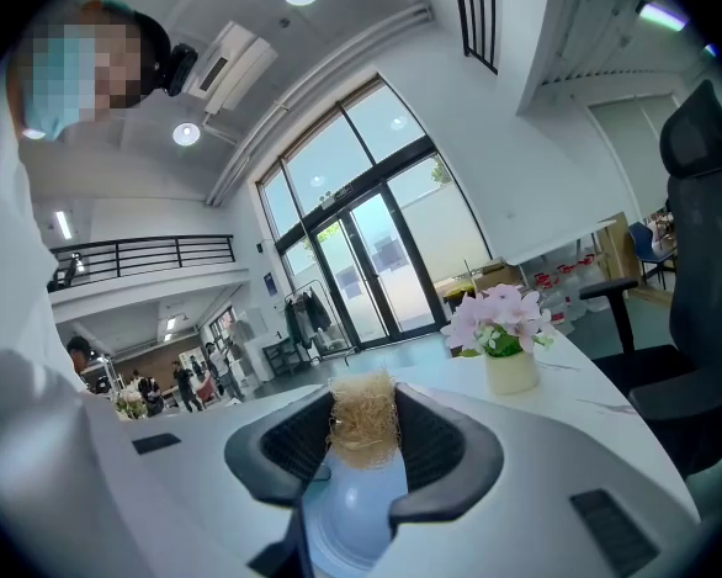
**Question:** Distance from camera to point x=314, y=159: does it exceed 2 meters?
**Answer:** yep

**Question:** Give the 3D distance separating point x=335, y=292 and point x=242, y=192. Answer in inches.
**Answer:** approx. 132.6 inches

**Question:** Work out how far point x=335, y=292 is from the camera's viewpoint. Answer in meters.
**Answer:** approx. 3.311 meters

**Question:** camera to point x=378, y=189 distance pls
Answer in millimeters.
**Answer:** approx. 2699 millimeters

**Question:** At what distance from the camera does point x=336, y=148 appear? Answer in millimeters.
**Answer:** approx. 2871 millimeters

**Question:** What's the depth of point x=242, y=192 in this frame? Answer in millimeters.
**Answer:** approx. 3704 millimeters

